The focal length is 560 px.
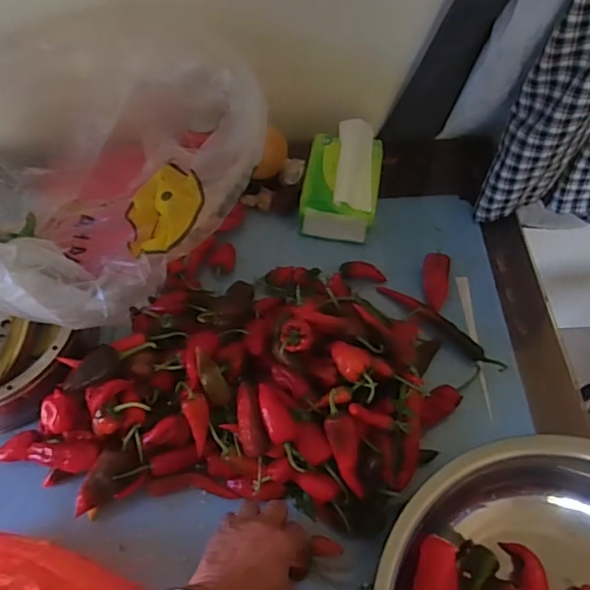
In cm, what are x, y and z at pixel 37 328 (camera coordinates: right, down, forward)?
(-29.8, 3.9, 63.4)

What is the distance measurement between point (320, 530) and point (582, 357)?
1273mm

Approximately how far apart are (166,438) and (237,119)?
1.180 feet

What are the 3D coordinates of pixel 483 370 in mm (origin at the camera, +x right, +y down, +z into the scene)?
(227, 92, 683)

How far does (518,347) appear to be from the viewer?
2.306ft

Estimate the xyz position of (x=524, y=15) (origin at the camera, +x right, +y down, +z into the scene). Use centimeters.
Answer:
(24.7, -30.2, 60.9)

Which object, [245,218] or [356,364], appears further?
[245,218]

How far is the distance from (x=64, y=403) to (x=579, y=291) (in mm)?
1450

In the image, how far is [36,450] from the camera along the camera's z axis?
56.5 centimetres

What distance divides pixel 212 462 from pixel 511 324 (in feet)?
1.345

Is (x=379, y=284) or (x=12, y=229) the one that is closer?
(x=12, y=229)

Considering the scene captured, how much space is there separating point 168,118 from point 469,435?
1.808 feet

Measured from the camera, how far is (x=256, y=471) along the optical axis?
1.855 feet

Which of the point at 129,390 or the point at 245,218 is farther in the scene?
the point at 245,218

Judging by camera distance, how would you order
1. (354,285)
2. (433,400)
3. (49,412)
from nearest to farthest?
1. (49,412)
2. (433,400)
3. (354,285)

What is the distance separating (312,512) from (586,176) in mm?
550

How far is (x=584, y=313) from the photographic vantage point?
5.199 feet

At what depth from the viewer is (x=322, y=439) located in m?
0.574

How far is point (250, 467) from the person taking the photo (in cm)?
56.6

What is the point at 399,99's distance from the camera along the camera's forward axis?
0.795m

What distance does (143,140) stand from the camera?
73.3 centimetres

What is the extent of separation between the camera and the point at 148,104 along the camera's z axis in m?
0.722

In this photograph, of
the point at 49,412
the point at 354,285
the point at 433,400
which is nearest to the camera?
the point at 49,412
